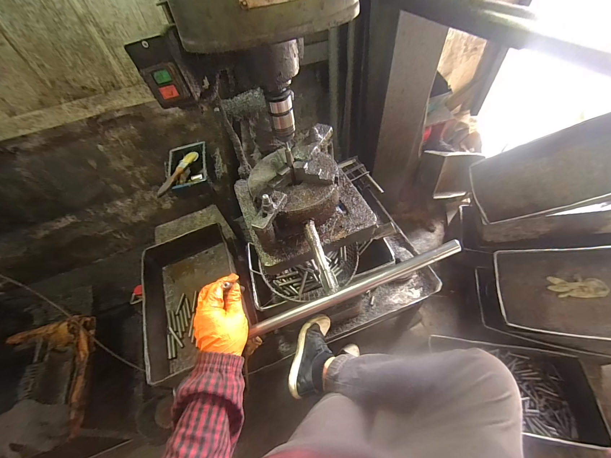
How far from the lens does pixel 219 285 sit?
0.46 metres

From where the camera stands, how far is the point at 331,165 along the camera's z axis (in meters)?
0.59

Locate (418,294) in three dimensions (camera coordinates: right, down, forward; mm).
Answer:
(440, 255, 1033)

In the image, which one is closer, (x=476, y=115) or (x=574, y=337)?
(x=574, y=337)

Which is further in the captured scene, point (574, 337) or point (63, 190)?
point (63, 190)

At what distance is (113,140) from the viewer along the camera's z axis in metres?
1.27

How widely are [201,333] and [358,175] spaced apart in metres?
0.90

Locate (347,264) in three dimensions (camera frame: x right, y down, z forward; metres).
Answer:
(0.136, 0.116, 0.859)

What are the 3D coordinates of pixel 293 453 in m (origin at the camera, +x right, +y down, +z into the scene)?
(-0.020, 0.393, 0.466)

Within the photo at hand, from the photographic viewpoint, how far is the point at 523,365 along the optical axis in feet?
3.93

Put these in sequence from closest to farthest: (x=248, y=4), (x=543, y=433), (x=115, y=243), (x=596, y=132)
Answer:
(x=248, y=4), (x=543, y=433), (x=596, y=132), (x=115, y=243)

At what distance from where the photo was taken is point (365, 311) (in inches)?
39.39

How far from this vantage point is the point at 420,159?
5.196ft

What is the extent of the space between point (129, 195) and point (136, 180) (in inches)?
5.41

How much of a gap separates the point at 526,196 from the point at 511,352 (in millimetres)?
772

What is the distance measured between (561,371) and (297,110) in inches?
70.67

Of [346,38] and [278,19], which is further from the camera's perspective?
[346,38]

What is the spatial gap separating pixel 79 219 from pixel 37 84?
0.88m

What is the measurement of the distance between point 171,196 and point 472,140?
7.244 feet

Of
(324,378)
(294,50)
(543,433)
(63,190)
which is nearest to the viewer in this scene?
(294,50)

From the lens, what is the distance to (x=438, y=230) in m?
1.74

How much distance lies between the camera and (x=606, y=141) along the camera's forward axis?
1145 millimetres

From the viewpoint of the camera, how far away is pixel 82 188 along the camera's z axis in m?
1.42
